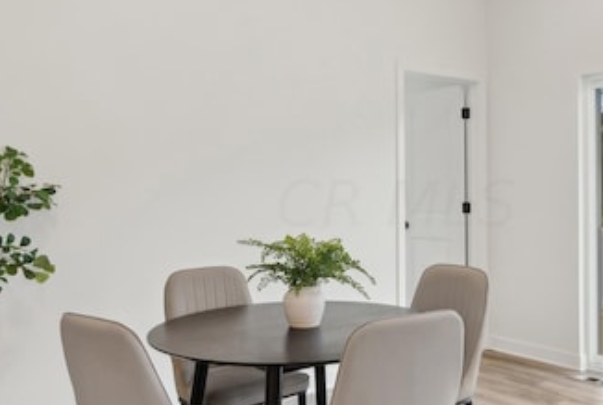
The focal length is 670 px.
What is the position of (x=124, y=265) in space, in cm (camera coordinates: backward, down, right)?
(-341, 31, -85)

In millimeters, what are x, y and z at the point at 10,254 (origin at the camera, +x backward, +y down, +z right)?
(-2984, 217, -1198)

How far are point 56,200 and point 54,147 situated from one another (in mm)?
246

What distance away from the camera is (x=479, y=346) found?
2515 mm

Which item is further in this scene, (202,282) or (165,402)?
(202,282)

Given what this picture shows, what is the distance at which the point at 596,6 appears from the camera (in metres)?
3.98

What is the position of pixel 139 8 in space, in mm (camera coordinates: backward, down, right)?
(-3441, -962, -785)

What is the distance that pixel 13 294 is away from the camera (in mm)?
3153

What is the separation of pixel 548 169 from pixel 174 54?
2.49 metres

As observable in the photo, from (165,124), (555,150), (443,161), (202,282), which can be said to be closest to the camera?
(202,282)

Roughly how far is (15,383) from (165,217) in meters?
0.99

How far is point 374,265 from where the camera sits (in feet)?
14.0

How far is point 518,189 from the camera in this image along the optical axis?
4.56 metres

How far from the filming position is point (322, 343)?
83.8 inches

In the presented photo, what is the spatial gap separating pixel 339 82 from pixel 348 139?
36 centimetres

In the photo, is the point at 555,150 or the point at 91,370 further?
the point at 555,150

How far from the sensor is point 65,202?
3.26 metres

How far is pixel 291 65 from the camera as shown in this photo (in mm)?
3911

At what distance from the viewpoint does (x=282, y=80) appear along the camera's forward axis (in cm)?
388

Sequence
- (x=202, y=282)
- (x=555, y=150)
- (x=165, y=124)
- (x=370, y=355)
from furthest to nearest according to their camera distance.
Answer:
(x=555, y=150) > (x=165, y=124) > (x=202, y=282) > (x=370, y=355)

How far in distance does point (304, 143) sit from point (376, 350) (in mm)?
2385

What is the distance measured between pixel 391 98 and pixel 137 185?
5.70ft
